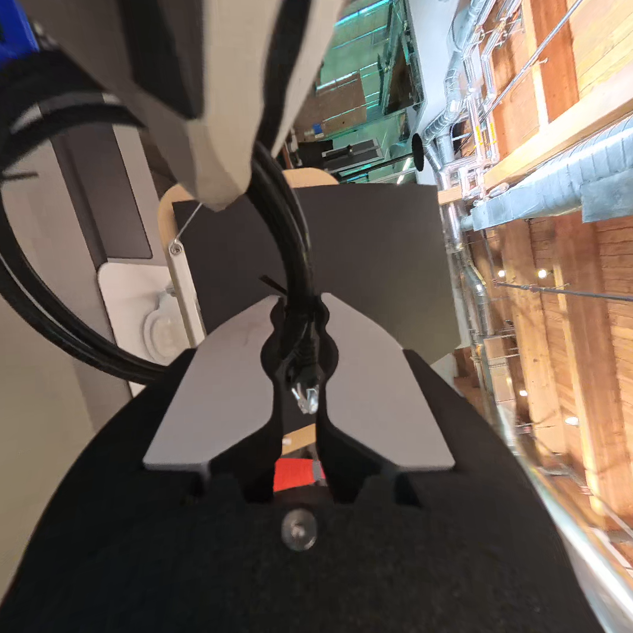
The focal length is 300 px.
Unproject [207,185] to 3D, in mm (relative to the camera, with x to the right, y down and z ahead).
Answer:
(-31, -37, 84)

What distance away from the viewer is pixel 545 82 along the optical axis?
3.297 m

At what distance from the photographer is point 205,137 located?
0.063 meters

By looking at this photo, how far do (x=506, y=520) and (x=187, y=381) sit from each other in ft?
0.251

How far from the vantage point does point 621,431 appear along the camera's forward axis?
3671 millimetres

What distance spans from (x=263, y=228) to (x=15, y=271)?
0.269 m

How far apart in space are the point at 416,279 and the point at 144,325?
41.5 centimetres

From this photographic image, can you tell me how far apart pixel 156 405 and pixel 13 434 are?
291mm

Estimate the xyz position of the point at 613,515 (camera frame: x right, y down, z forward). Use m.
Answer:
(3.171, 2.138, 3.376)

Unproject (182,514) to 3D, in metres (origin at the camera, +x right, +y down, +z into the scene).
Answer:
(-0.023, 0.034, 0.049)

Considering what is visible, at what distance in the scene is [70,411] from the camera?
0.963ft

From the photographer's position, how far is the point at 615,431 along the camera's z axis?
3.683 m

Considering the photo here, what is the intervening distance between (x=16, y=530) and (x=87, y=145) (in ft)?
1.449

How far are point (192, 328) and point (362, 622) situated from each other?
1.016 ft

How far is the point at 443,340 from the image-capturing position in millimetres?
521

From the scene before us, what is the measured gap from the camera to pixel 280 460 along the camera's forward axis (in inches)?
72.71

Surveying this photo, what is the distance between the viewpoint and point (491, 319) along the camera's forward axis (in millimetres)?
5147

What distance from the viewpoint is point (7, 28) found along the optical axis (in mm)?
230
